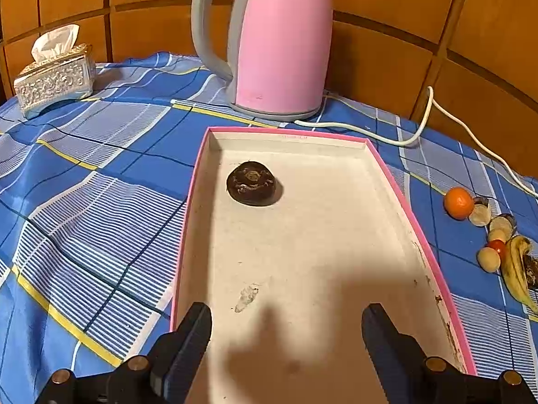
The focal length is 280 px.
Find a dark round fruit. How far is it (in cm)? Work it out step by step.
Position in the image: (250, 184)
Edges: (226, 183), (275, 183)
Size in the image = 275 - 226 = 49 px
Real size ≈ 4.3 cm
Distance from the camera = focal length * real size / size in the image = 280 * 4.3 / 49 = 24.6 cm
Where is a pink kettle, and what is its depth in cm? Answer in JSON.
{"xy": [273, 70], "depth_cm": 31.1}
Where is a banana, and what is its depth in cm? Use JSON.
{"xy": [518, 246], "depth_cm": 25.6}
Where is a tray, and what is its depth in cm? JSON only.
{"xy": [286, 391], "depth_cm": 15.2}
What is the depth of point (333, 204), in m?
0.267
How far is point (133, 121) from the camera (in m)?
0.339
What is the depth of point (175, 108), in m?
0.361
